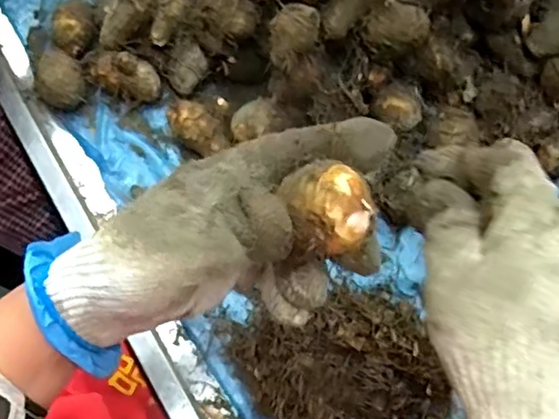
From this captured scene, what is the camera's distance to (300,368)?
0.458 meters

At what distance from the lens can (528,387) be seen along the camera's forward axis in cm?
26.5

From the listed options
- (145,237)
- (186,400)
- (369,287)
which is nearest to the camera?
(145,237)

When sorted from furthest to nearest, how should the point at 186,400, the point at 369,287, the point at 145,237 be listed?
the point at 369,287 → the point at 186,400 → the point at 145,237

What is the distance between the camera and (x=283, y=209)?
24.8cm

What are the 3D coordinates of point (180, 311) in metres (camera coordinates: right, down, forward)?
(-0.052, 0.053, 0.307)

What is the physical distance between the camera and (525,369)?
26.5 cm

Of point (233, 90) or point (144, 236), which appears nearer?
point (144, 236)

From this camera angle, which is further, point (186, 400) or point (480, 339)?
point (186, 400)

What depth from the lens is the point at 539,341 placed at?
0.871 ft

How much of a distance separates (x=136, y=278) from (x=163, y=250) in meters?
0.019

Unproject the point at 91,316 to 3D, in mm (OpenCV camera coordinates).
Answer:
(-93, 53, 286)

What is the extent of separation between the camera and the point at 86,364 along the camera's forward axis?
0.302 metres

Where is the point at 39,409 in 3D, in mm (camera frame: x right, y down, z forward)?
(-128, 107, 306)

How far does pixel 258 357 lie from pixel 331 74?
246 millimetres

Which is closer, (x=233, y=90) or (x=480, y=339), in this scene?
(x=480, y=339)

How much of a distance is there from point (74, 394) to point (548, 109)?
1.559ft

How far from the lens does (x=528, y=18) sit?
0.513m

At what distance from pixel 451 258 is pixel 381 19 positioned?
0.265m

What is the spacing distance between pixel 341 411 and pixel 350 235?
0.251m

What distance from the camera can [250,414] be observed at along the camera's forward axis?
1.539 feet

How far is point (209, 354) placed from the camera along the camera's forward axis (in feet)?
1.595

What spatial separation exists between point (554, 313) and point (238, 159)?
15.7cm
